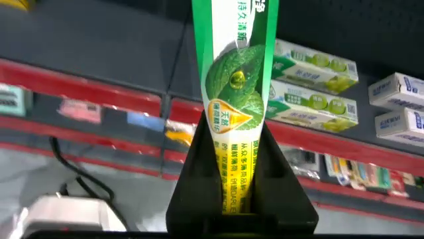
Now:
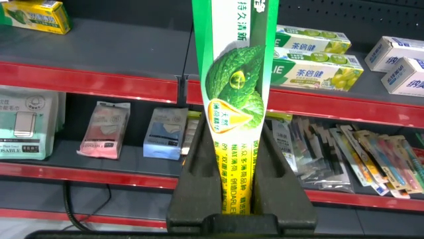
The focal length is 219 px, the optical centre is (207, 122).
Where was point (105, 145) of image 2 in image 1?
[88, 107]
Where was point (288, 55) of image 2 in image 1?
[285, 96]
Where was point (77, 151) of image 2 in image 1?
[58, 111]
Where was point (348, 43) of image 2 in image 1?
[356, 80]
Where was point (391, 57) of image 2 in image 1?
[395, 98]
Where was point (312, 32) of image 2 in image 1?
[321, 61]
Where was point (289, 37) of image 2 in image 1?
[293, 64]
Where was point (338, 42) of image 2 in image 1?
[346, 77]
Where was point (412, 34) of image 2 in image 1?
out of view
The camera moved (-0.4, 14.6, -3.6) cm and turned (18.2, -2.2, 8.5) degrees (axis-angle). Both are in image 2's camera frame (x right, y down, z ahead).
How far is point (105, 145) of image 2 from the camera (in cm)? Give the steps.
In image 1: (88, 107)
Lens distortion: small
Without the rotation = (88, 107) rotated by (-18.2, 2.2, -8.5) degrees = (98, 195)
Parallax in y = 195 - 145 = 50 px
Pixels from centre = 195 - 122 = 73 px
Depth = (focal length * move down - pixels from centre * move ahead) / parallax = (219 * 14.6 - 73 * (-3.6)) / 50 = (3197.4 - (-262.8)) / 50 = 3460.2 / 50 = 69.2 cm
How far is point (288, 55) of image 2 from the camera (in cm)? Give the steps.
In image 1: (285, 96)
Lens distortion: small
Without the rotation = (285, 96) rotated by (-18.2, 2.2, -8.5) degrees = (295, 154)
Parallax in y = 154 - 55 = 99 px
Pixels from centre = 154 - 122 = 32 px
Depth = (focal length * move down - pixels from centre * move ahead) / parallax = (219 * 14.6 - 32 * (-3.6)) / 99 = (3197.4 - (-115.2)) / 99 = 3312.6 / 99 = 33.5 cm
